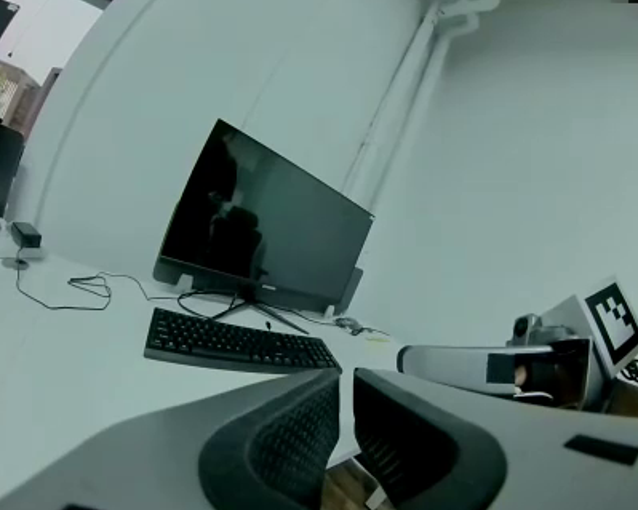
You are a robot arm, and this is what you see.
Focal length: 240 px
how far away is pixel (199, 115) from the camera in this shot
I need it in centimeters. Just the number.

67.0

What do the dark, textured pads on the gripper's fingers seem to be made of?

They seem to be made of black rubber or a soft plastic.

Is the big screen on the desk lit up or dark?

Dark

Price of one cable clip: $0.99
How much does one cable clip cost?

$0.99

How far from the camera would you say the keyboard seen at (239, 344) is, in centimeters? Just the number.

49.6

camera to pixel (263, 346) distance pls
I need it in centimeters. Just the number.

53.2

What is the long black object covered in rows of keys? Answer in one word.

Keyboard

